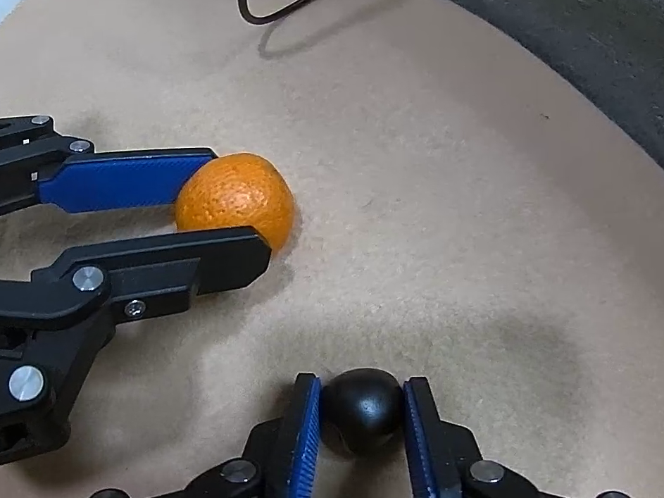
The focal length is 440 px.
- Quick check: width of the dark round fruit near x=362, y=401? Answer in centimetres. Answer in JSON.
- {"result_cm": 2.1}
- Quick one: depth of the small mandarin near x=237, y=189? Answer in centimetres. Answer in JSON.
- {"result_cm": 11.4}
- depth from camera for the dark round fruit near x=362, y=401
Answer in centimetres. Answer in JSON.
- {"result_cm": 11.0}
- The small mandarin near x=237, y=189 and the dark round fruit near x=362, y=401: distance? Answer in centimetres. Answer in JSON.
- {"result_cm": 6.6}
